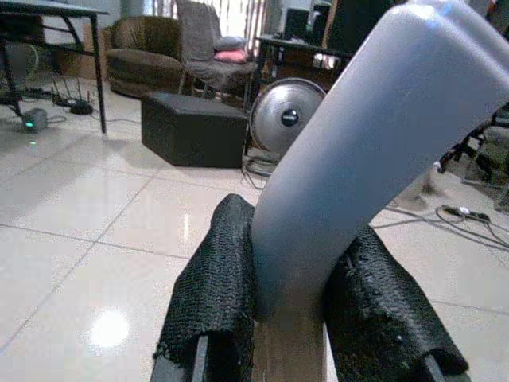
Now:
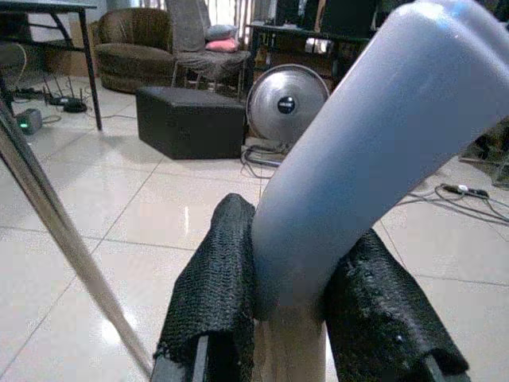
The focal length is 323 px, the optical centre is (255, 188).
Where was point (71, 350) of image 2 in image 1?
[56, 354]
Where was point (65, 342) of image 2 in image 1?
[50, 345]
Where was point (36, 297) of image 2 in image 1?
[25, 296]
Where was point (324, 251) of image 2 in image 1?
on the gripper
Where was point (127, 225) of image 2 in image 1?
[123, 229]
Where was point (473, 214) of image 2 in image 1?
[474, 238]
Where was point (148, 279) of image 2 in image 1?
[140, 285]
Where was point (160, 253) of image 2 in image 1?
[154, 259]
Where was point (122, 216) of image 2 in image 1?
[119, 220]
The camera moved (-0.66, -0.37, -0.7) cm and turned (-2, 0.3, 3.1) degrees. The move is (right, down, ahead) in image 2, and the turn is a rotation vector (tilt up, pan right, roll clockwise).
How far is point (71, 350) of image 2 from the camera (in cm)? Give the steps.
In image 1: (56, 354)
Lens distortion: small
Corrected for the turn = (56, 354) rotated by (2, -0.3, -3.1) degrees = (66, 351)
Shift in x = 66 - 71 = -5 px, too small to triangulate
Depth ~ 69.3 cm
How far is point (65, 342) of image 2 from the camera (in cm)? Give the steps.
In image 1: (50, 345)
Lens distortion: small
Corrected for the turn = (50, 345) rotated by (2, -0.3, -3.1) degrees = (59, 342)
Shift in x = 59 - 65 = -6 px, too small to triangulate
Depth ~ 70.8 cm
